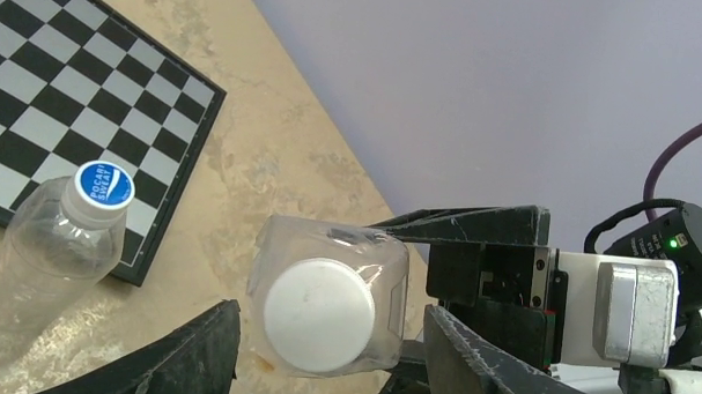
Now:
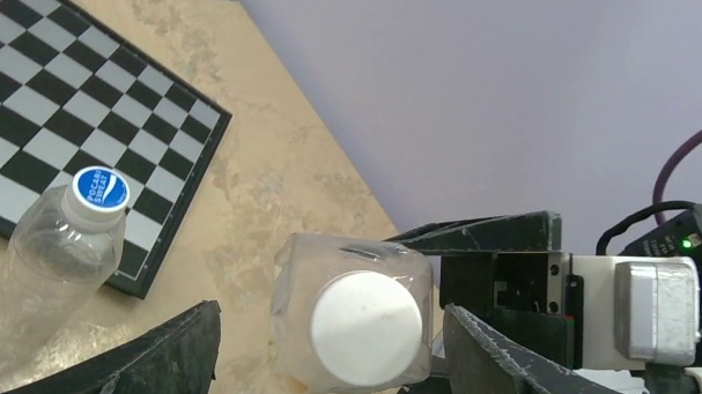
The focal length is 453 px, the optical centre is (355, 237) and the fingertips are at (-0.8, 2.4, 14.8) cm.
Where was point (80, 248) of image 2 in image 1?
[82, 245]
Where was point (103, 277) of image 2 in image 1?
[104, 272]
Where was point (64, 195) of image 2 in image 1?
[65, 190]
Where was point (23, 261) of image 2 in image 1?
[21, 257]
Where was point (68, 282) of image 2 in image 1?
[70, 278]
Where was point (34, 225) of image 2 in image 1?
[32, 220]
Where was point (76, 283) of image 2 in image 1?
[78, 279]
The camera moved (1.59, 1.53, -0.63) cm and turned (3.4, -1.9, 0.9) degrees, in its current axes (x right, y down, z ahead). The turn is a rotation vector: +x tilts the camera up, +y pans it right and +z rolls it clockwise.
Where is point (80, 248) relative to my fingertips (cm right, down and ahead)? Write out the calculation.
Match in image 1: (82, 245)
Lens distortion: small
Without the rotation = (82, 245) rotated by (-3.4, 1.9, -0.9) degrees = (102, 276)
Parallax in y = 276 - 248 = 28 px
Pixels from centre = 276 - 237 = 39 px
Depth = (focal length · move down - pixels from centre · move ahead) / parallax = (453 · 1.53 - 39 · (-0.63)) / 28 = (693.09 - (-24.57)) / 28 = 717.66 / 28 = 25.6 cm
Right of the camera ≈ -15.8 cm
Down from the camera ≈ 0.7 cm
From the fingertips = (right, down, depth) - fingertips = (-15.8, 0.7, 25.6) - (-0.8, 2.4, 14.8) = (-15.0, -1.7, 10.8) cm
Between the fingers? no
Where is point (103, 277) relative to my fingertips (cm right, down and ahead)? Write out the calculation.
Match in image 1: (104, 272)
Lens distortion: small
Without the rotation = (104, 272) rotated by (-3.4, 1.9, -0.9) degrees = (123, 302)
Parallax in y = 302 - 277 = 25 px
Pixels from centre = 302 - 237 = 65 px
Depth = (focal length · move down - pixels from centre · move ahead) / parallax = (453 · 1.53 - 65 · (-0.63)) / 25 = (693.09 - (-40.95)) / 25 = 734.04 / 25 = 29.4 cm
Right of the camera ≈ -16.6 cm
Down from the camera ≈ 2.7 cm
From the fingertips = (right, down, depth) - fingertips = (-16.6, 2.7, 29.4) - (-0.8, 2.4, 14.8) = (-15.8, 0.3, 14.6) cm
Between the fingers? no
